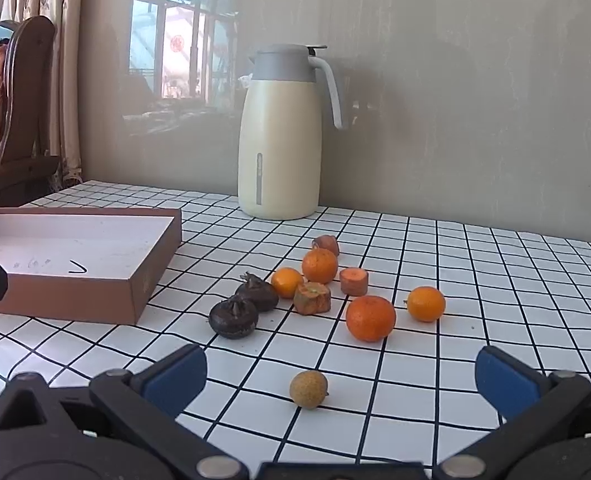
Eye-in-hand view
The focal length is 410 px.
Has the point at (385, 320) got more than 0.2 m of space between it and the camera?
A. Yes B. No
A
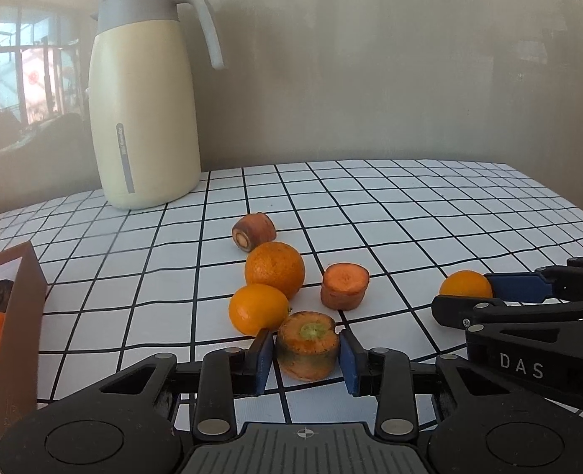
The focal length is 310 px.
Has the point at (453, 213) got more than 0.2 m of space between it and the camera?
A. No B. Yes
B
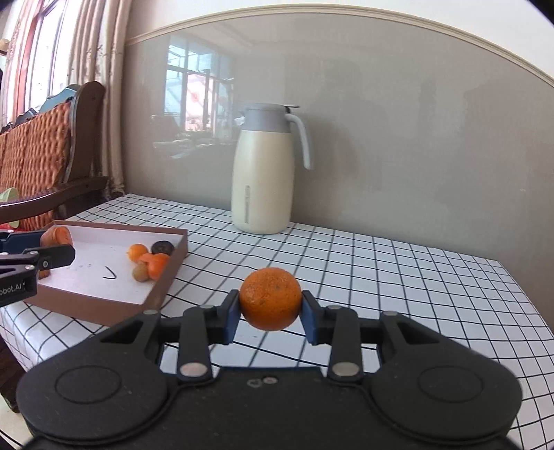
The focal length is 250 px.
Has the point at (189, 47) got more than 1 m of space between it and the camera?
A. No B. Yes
A
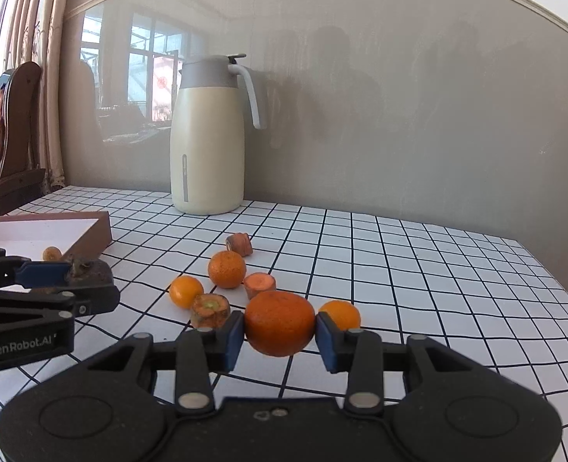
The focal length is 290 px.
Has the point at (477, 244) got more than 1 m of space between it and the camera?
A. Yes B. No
B
